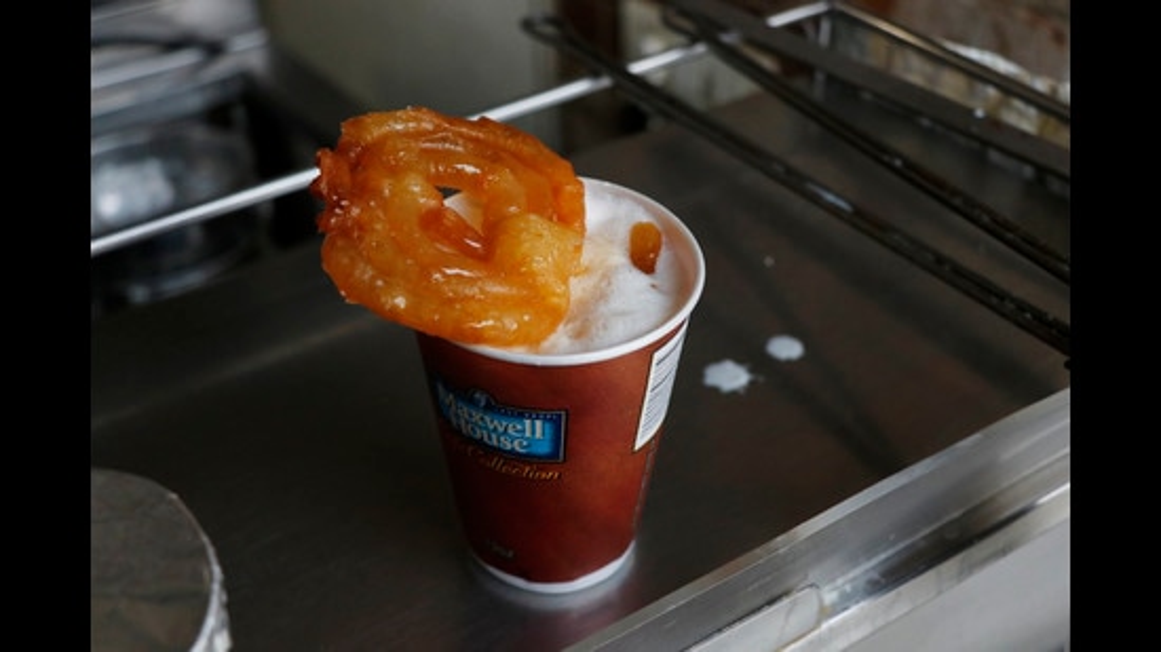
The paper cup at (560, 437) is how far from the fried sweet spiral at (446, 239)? About 0.061 meters
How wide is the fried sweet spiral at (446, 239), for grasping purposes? About 0.070 meters
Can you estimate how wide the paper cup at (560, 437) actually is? About 0.067 meters
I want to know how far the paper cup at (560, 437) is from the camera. About 0.501 meters
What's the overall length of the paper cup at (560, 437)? About 0.107 meters
